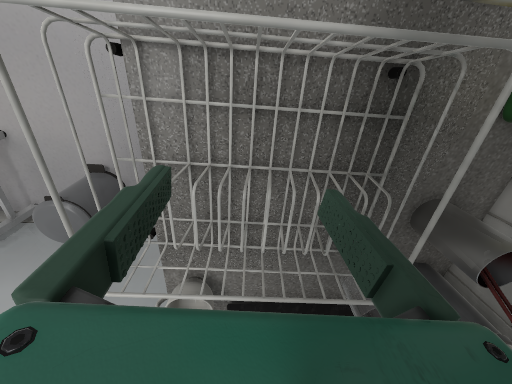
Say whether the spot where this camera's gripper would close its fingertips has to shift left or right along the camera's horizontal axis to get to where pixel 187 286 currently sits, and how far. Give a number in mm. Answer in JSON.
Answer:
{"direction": "left", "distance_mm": 122}

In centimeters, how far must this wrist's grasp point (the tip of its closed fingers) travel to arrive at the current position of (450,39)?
19.0

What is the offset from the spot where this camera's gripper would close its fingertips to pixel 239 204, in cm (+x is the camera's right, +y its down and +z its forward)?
(-2.4, 2.1, 21.2)

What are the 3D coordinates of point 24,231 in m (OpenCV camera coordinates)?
(-1.313, 0.224, 1.197)

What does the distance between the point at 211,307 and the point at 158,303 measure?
0.348ft

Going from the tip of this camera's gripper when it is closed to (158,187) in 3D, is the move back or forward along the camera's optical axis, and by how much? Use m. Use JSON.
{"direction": "back", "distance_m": 0.034}

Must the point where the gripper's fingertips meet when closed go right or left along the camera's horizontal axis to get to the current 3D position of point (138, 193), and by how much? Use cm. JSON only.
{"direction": "left", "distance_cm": 5.1}

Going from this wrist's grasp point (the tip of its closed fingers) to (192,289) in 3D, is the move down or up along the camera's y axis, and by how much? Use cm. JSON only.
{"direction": "down", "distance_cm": 17.6}

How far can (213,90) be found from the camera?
0.274 meters

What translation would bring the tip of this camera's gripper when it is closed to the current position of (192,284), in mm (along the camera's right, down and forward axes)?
(-114, 172, 246)

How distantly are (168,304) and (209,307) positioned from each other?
0.272 feet

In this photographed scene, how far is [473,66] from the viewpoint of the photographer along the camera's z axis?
28.2 cm

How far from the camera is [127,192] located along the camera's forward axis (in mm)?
98

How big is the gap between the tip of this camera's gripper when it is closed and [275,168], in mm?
178

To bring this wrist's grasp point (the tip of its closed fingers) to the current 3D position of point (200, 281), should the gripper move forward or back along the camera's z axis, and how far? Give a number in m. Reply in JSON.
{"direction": "forward", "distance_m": 0.263}

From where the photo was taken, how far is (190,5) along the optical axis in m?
0.233

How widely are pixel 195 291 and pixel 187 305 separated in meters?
0.081

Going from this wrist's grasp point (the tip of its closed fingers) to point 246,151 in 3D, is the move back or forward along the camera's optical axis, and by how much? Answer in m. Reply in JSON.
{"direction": "forward", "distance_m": 0.169}

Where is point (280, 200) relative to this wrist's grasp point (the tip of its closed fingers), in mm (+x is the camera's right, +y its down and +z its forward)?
(46, 14, 214)

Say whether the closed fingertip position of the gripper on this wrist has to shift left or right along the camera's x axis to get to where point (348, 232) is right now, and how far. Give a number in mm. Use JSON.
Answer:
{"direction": "right", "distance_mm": 55}
